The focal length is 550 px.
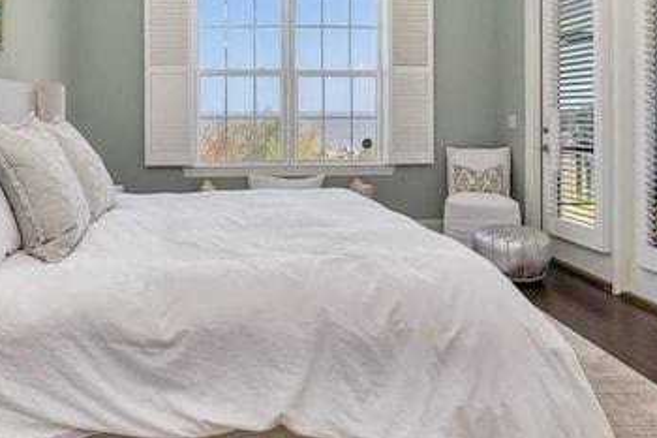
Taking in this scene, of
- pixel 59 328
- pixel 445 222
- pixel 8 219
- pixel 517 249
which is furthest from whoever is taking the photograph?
pixel 445 222

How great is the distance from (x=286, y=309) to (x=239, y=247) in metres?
0.44

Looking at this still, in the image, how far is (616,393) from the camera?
2.47 meters

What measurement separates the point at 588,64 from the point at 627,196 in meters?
0.94

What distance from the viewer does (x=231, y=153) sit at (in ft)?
15.0

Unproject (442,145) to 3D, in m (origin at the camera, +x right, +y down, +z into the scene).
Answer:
(0.97, -0.67, 4.97)

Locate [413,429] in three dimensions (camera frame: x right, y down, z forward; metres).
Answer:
(0.19, 0.49, 1.43)

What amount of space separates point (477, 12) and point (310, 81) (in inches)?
63.6

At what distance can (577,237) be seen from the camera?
13.5 ft

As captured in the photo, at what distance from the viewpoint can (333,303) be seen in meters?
1.45

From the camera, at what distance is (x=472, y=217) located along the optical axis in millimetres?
4417

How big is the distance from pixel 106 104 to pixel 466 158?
3079 millimetres

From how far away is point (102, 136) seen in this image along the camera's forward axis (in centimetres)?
431

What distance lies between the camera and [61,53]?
380 cm

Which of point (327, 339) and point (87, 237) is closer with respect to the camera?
point (327, 339)

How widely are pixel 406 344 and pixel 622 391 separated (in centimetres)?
147

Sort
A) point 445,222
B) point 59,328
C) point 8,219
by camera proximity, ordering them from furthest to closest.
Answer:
point 445,222 → point 8,219 → point 59,328

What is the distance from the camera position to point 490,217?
437 centimetres

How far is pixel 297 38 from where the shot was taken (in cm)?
456

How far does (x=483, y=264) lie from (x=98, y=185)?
157 centimetres

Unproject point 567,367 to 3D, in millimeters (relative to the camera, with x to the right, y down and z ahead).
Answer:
(576, 353, 1504)

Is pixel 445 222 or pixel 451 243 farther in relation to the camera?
pixel 445 222

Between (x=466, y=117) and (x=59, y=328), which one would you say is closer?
(x=59, y=328)
